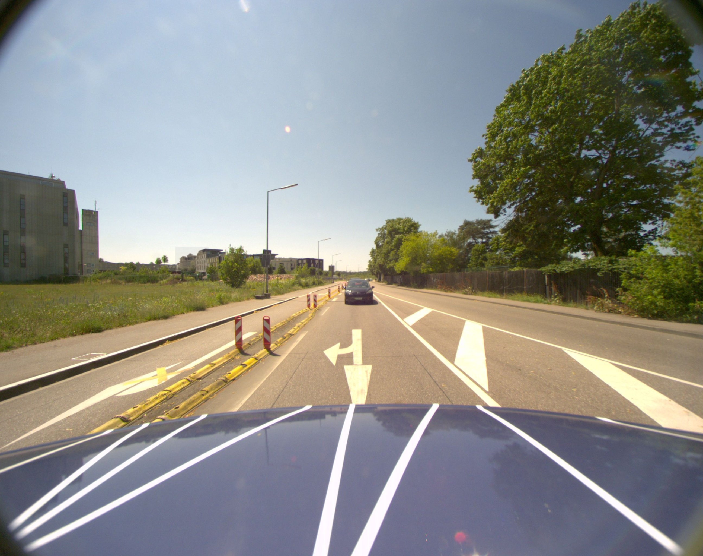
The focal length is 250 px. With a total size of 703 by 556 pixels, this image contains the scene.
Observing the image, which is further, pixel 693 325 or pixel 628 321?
pixel 628 321

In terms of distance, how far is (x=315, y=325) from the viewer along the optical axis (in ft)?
29.2

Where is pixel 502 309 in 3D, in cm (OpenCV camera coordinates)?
(821, 160, 1356)

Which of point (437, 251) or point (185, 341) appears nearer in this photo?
point (185, 341)

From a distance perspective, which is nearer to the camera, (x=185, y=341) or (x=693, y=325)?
(x=185, y=341)

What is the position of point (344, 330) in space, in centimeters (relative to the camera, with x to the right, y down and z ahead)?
(-25, 158, 793)

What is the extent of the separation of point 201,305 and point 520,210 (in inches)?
1136

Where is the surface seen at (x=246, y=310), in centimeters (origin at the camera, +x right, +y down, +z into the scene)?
(-536, 148, 1245)

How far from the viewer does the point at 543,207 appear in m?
27.4

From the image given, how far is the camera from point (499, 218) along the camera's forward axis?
24.3m

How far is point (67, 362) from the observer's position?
15.9ft

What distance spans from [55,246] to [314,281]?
68.3 meters

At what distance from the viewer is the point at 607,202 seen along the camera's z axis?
17.9 meters

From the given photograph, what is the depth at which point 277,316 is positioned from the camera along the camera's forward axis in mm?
11205

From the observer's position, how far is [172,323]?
879 centimetres

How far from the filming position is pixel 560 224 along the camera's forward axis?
21.0 m

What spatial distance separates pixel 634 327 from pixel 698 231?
5313 millimetres

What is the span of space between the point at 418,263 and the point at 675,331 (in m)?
29.4

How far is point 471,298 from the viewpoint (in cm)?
1979

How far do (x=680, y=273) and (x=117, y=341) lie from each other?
17912mm

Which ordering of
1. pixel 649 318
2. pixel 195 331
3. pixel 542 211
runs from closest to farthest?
1. pixel 195 331
2. pixel 649 318
3. pixel 542 211

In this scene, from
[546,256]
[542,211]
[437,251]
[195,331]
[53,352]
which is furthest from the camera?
[546,256]

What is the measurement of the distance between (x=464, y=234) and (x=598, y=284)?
7176 cm
